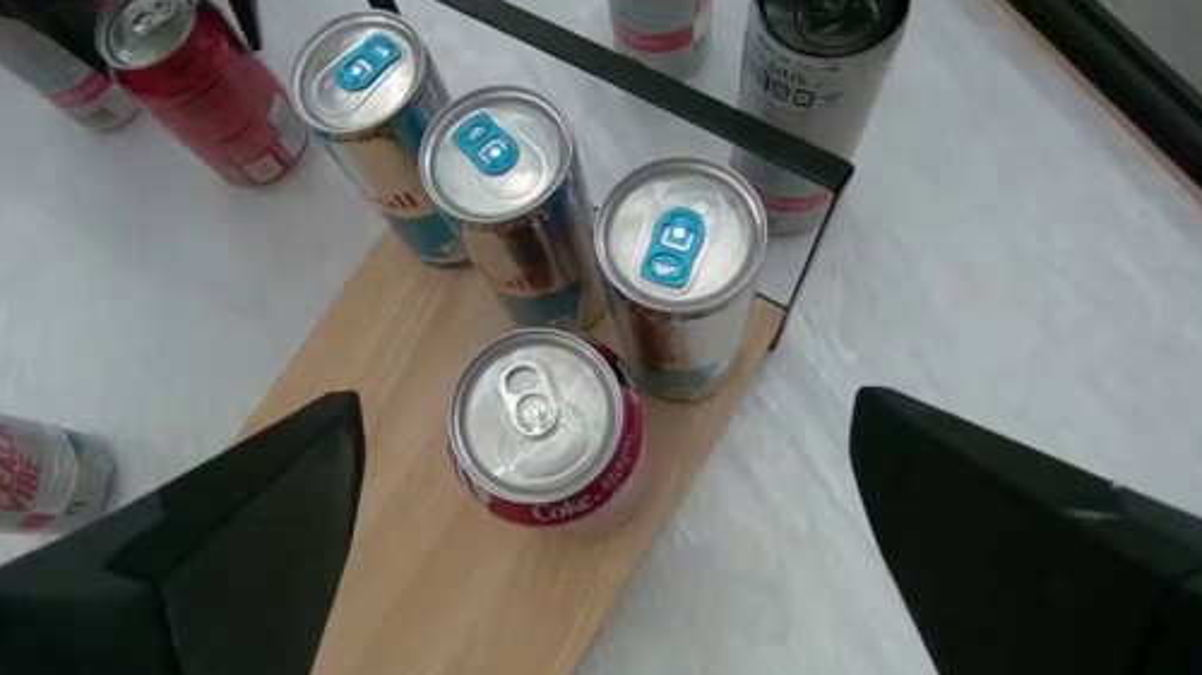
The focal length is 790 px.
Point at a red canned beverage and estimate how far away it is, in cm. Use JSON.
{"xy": [186, 66], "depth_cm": 38.1}
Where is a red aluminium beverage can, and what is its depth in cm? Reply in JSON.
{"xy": [544, 419], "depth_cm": 23.8}
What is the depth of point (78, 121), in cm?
50.4
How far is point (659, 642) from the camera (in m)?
0.36
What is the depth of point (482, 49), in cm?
41.9
